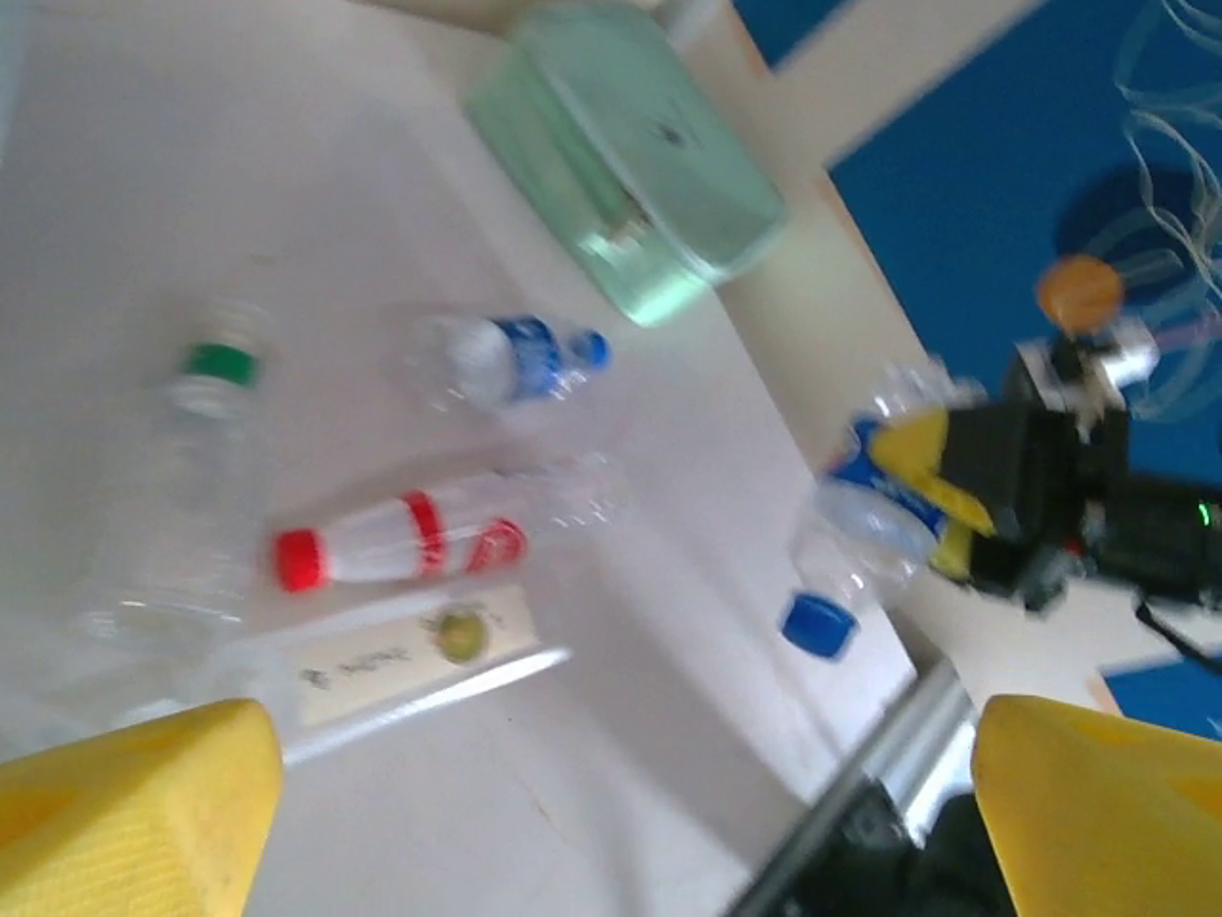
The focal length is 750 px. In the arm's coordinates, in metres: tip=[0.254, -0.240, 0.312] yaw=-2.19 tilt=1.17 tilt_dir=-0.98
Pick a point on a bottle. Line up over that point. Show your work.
Bottle: pixel (478, 524)
Where the gripper would land: (127, 884)
Error right in the picture ~ 0.104 m
Error up in the picture ~ 0.169 m
Picture right, in the arm's axes = (cos(yaw), sin(yaw)) = (cos(-2.19), sin(-2.19)) = (-0.580, -0.814)
Picture up, in the arm's axes = (-sin(yaw), cos(yaw)) = (0.814, -0.580)
Move = error right * picture right + error up * picture up = 0.104 * (-0.580, -0.814) + 0.169 * (0.814, -0.580) = (0.077, -0.183) m
Target = tip + move = (0.254, -0.240) + (0.077, -0.183) = (0.331, -0.423) m
Length of the move = sqrt(0.077**2 + (-0.183)**2) = 0.199 m
Already lined up (within 0.02 m)? 0.199 >= 0.02, so no
